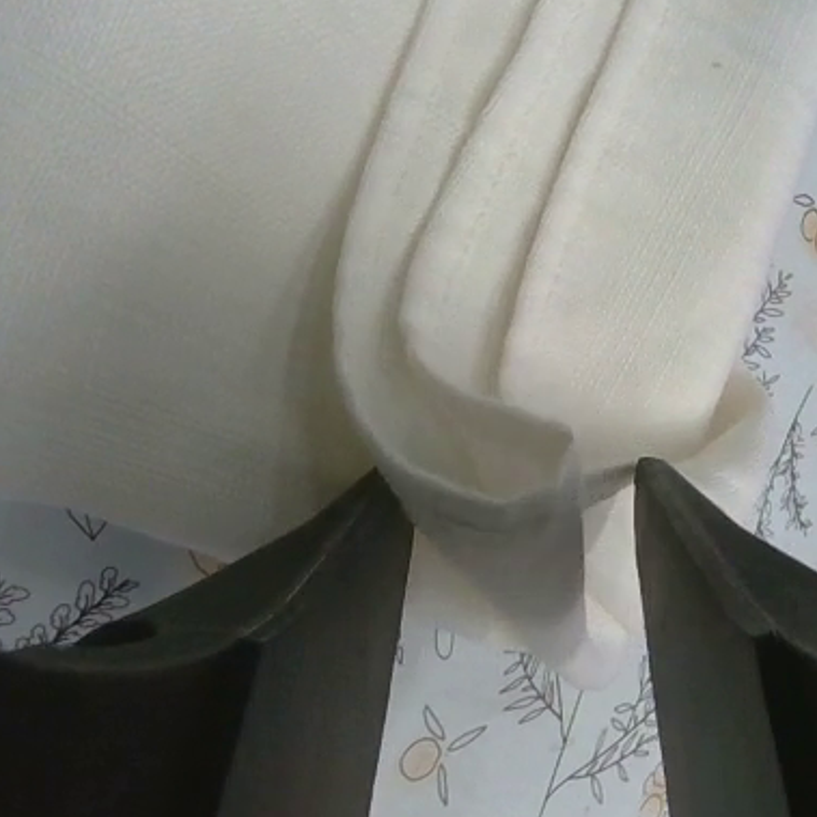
Question: Lateral offset, tool tip to the cream-white soft cloth napkin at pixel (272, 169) (inches)? Answer in JSON. Positive means right.
Answer: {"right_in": -1.6}

Question: what depth is the cream-white soft cloth napkin at
Give it in inches. Answer in JSON.
Answer: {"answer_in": 5.4}

